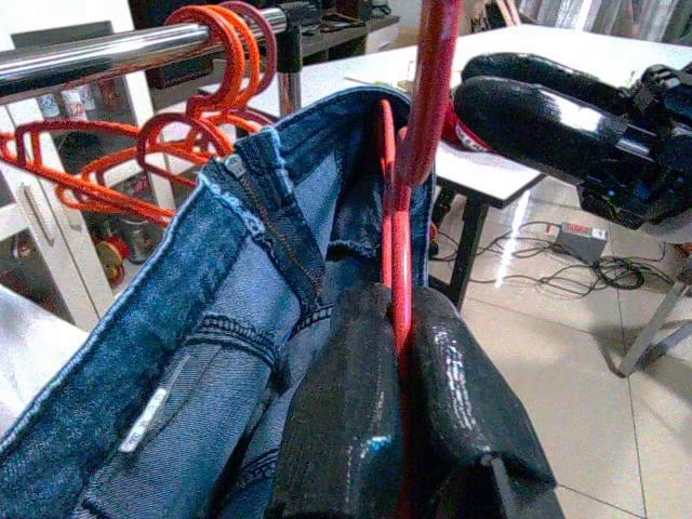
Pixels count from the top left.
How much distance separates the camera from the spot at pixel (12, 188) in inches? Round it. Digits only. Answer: 32
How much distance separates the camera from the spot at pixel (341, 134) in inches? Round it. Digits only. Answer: 8
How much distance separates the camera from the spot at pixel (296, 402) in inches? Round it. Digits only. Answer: 3
